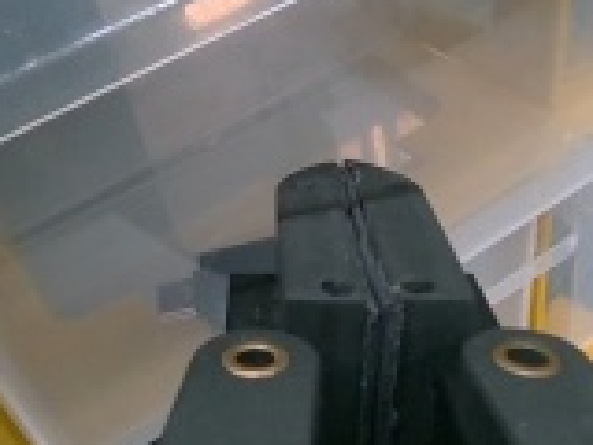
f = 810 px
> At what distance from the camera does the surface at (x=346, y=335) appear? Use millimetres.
That's 83 millimetres.
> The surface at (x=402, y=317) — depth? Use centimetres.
8.3 centimetres or so.
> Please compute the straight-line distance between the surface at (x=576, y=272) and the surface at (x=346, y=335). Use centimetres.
My estimate is 14.1 centimetres.
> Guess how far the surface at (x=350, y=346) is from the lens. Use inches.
Roughly 3.3 inches from the viewpoint.
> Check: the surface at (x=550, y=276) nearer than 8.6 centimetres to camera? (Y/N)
N
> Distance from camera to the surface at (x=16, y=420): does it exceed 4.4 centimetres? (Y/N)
Y
